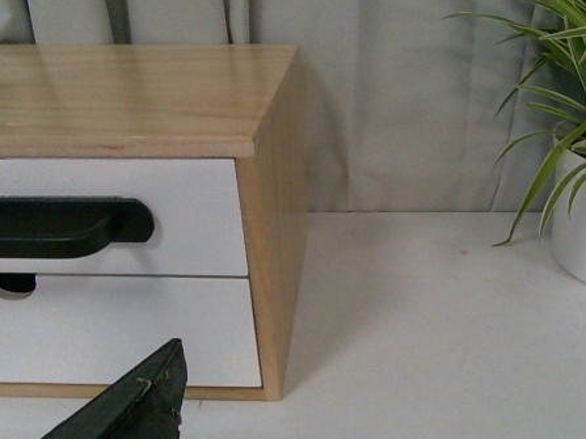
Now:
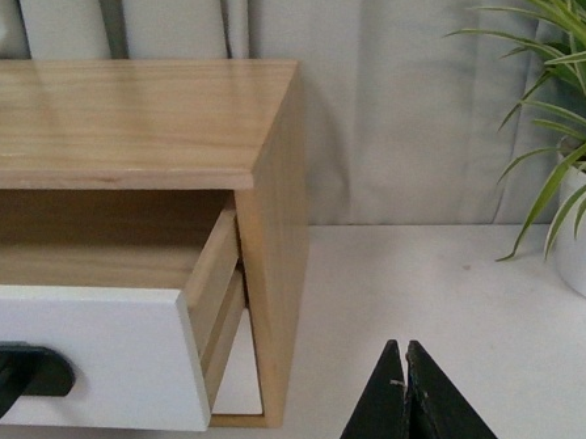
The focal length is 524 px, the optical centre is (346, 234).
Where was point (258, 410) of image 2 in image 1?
[257, 383]
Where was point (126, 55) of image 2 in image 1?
[129, 40]
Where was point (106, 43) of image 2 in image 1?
[109, 29]
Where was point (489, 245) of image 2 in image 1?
[486, 231]
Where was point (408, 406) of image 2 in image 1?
on the gripper
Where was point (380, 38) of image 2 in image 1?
[379, 25]
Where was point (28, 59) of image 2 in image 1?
[32, 43]
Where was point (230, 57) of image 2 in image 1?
[231, 42]
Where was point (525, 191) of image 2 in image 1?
[521, 178]
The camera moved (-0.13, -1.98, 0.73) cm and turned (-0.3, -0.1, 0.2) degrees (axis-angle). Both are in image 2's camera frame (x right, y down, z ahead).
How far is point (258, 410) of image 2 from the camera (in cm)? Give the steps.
Match in image 1: (257, 383)
Lens distortion: small
Corrected for the turn = (257, 383) rotated by (0.3, 0.1, -0.2) degrees = (259, 380)
Disparity in y = 380 − 410 = -30 px
Pixels from centre = 380 − 234 = 146 px
Depth = (focal length × move down − pixels from centre × move ahead) ÷ disparity = (524 × (-1.98) − 146 × 0.73) ÷ (-30) = (-1037.52 − 106.58) ÷ (-30) = -1144.1 ÷ (-30) = 38.1 cm
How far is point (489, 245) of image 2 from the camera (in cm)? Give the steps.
Match in image 1: (486, 231)
Lens distortion: small
Corrected for the turn = (486, 231) rotated by (0.3, 0.1, -0.2) degrees = (487, 228)
Disparity in y = 228 − 245 = -17 px
Pixels from centre = 228 − 234 = -6 px
Depth = (focal length × move down − pixels from centre × move ahead) ÷ disparity = (524 × (-1.98) − (-6) × 0.73) ÷ (-17) = (-1037.52 − (-4.38)) ÷ (-17) = -1033.14 ÷ (-17) = 60.8 cm
